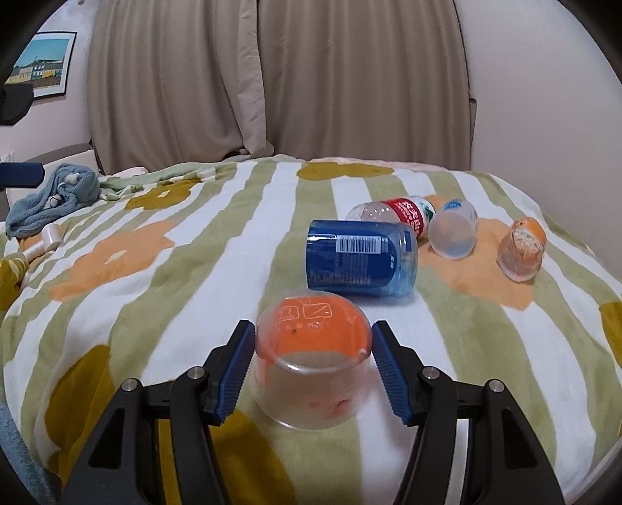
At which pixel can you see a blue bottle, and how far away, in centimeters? (362, 258), 17 cm
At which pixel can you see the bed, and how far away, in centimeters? (156, 272), 23 cm
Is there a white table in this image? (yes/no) no
